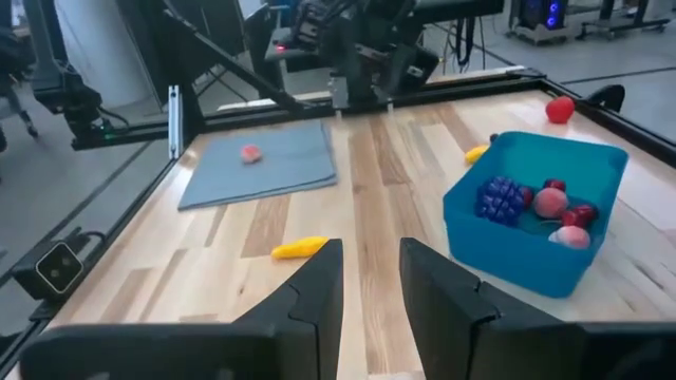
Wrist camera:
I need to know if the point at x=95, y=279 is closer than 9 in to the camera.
No

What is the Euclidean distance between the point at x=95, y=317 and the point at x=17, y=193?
112 in

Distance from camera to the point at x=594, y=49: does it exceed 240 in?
No

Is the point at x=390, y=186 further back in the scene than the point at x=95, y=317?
Yes

